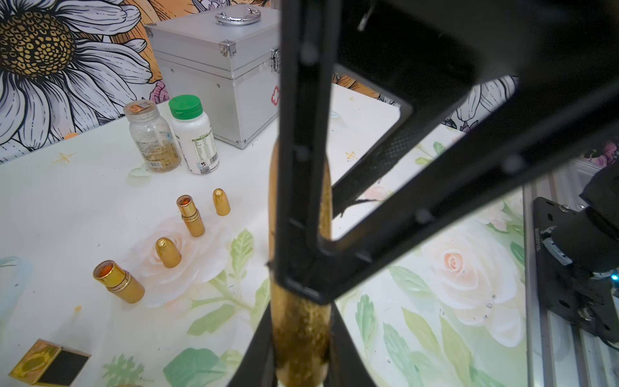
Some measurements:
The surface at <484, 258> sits 29.8cm from the camera.
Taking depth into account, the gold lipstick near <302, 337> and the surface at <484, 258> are 34.0cm apart.
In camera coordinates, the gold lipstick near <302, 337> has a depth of 7.1cm.
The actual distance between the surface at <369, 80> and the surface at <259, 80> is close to 34.1cm.
